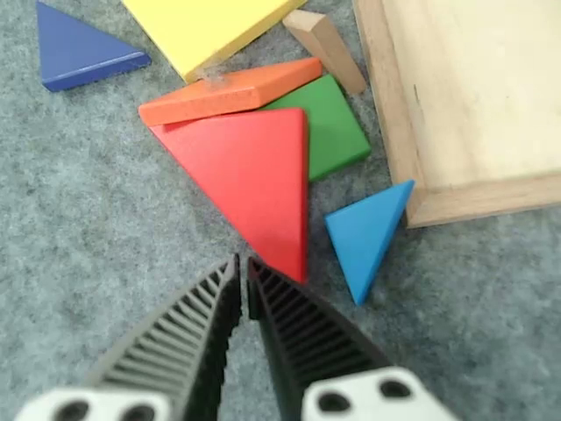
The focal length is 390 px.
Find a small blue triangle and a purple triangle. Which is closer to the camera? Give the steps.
Small blue triangle: at (368, 238), depth ≈ 13.7 cm
Purple triangle: at (80, 48), depth ≈ 16.8 cm
Comparison: 13.7 < 16.8
Closer to the camera: small blue triangle
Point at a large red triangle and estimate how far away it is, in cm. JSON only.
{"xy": [250, 180], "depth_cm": 14.5}
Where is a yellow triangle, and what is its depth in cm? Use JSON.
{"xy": [206, 26], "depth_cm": 16.9}
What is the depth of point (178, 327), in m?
0.09
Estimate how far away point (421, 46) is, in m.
0.16
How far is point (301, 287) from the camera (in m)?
0.11
